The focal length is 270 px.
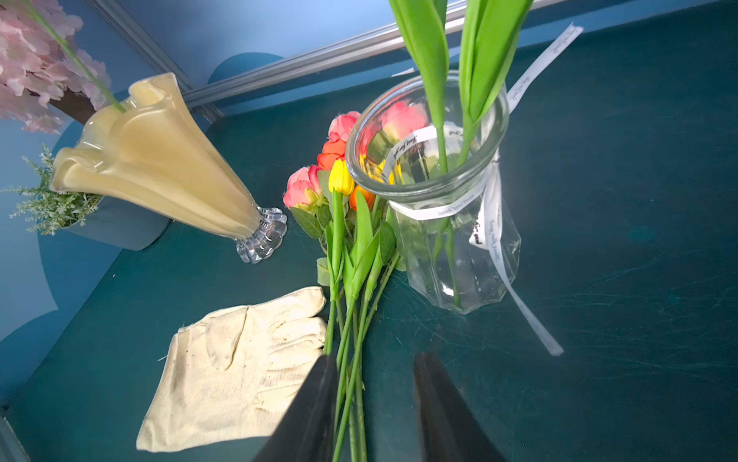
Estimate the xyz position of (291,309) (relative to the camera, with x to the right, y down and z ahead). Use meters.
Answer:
(-0.100, 0.093, 0.348)

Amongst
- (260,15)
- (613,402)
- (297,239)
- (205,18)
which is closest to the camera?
(613,402)

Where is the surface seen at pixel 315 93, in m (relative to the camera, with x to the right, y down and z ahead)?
(-0.129, -0.307, 0.627)

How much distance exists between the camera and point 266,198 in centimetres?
49.8

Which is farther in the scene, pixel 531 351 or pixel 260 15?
pixel 260 15

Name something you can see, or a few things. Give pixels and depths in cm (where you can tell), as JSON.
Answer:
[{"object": "clear vase", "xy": [454, 226]}, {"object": "cream glove", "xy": [239, 362], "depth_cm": 34.1}, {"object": "amber vase", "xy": [152, 168], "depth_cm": 26.2}]

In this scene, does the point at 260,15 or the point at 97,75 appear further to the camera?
the point at 260,15

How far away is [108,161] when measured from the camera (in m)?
0.23

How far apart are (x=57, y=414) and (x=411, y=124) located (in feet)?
2.20

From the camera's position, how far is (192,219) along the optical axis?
325 millimetres

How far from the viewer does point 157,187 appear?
0.27 metres

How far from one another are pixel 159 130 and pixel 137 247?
17.31 inches

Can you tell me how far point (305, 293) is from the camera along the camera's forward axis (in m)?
0.35

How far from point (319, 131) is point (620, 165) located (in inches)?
18.40

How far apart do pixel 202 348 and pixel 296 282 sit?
0.495 feet

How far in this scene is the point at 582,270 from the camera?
249 millimetres

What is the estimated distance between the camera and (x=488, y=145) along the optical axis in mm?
135

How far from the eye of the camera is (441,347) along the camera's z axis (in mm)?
265
